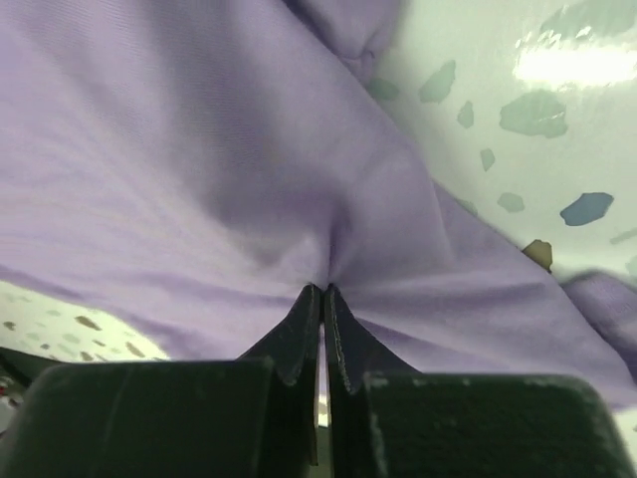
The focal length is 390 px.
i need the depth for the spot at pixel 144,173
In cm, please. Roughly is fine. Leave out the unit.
15
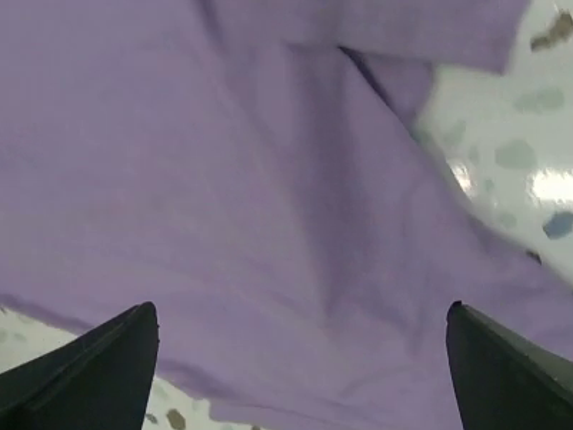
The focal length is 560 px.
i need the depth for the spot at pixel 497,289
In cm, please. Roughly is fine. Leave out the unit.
29
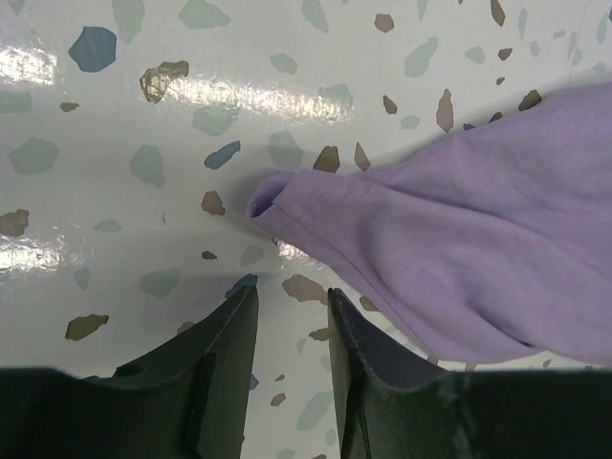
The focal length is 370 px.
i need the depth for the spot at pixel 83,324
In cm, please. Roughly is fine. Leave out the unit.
14
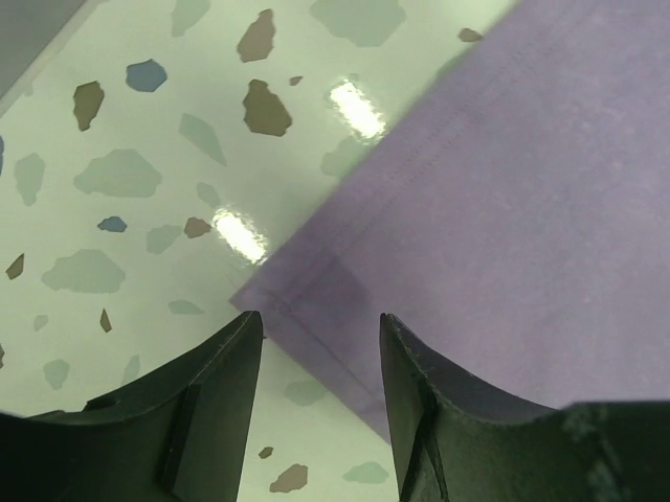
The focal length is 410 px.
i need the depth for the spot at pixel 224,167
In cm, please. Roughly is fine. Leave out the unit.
16
